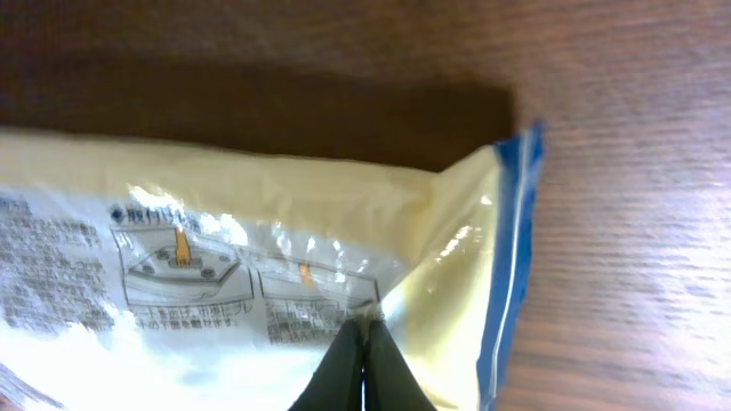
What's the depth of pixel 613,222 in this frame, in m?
The depth is 0.08 m.
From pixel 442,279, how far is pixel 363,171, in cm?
3 cm
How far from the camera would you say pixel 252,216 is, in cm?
9 cm or so.
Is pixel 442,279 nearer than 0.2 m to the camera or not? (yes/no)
Yes
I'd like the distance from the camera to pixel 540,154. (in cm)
Pixel 540,154 sits about 7 cm away.
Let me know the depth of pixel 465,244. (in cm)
8 cm or so.
